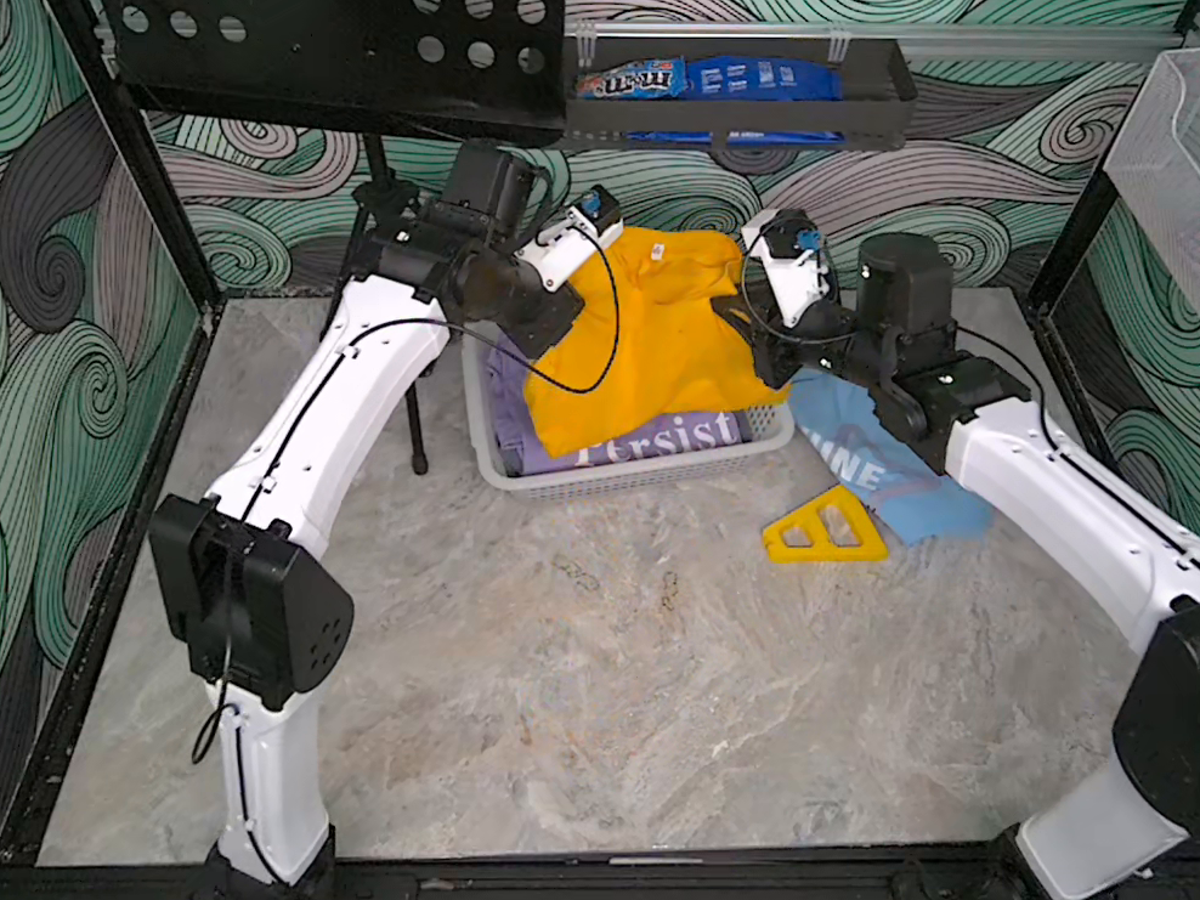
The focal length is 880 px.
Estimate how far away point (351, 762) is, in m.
0.84
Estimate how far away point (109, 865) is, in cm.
78.4
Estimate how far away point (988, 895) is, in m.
0.69
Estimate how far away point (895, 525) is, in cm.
98.0
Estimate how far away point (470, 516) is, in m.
1.01
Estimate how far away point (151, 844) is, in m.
0.79
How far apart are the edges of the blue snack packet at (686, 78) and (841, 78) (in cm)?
16.6
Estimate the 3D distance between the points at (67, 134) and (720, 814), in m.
0.97
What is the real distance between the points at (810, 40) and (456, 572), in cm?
69.5
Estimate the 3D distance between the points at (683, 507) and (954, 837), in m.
0.41
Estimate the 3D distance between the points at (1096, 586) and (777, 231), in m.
0.32
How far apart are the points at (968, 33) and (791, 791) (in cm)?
81.4
